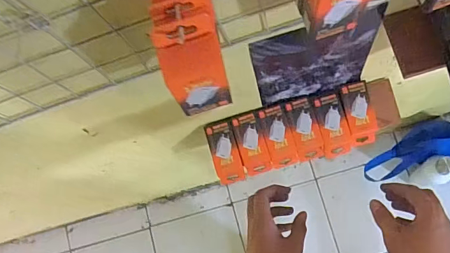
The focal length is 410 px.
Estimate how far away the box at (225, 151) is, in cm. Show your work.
Opposite edges: (215, 122), (234, 182)
True span ≈ 13.1 cm
Span in the image = sqrt((234 - 215)^2 + (182 - 122)^2) = 63 px
Distance = focal length * true span / span in the image = 410 * 13.1 / 63 = 85.3 cm
